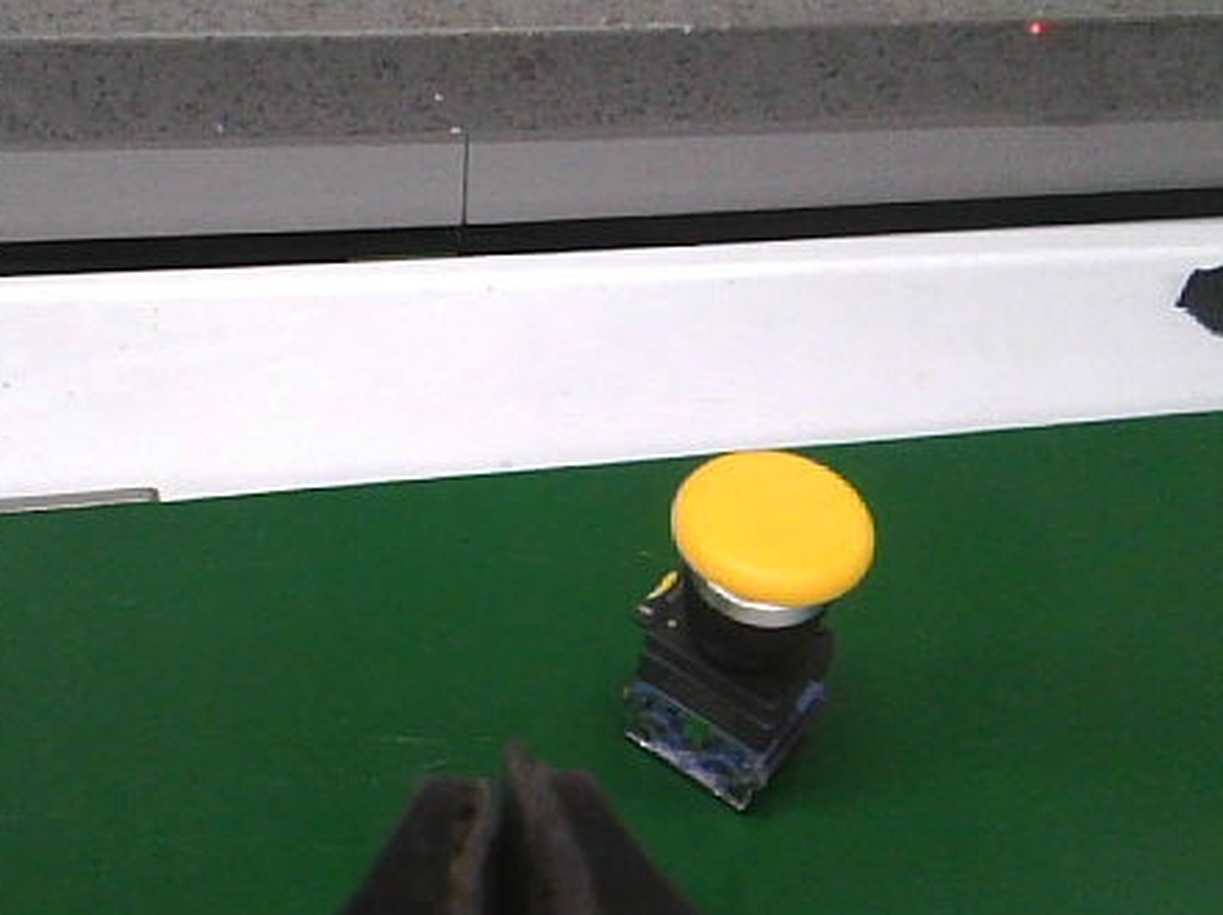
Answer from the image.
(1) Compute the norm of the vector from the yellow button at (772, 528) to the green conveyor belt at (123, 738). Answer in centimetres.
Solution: The distance is about 15.4 centimetres.
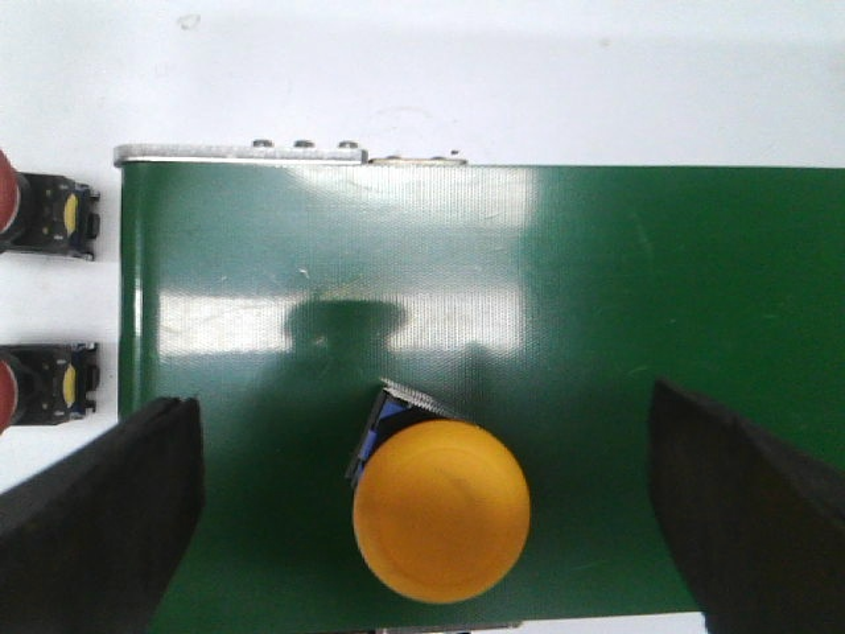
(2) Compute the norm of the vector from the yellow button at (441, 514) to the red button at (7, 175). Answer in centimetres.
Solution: The distance is about 16.5 centimetres.
